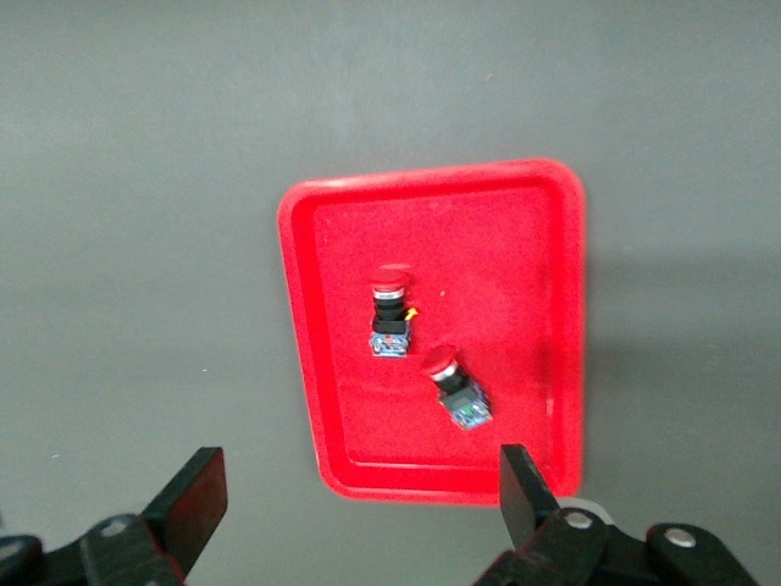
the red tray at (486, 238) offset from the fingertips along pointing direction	27.5 centimeters
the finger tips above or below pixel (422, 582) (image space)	above
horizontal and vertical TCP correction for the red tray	9.3 centimeters to the right and 9.3 centimeters up
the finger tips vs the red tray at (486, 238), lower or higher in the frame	lower
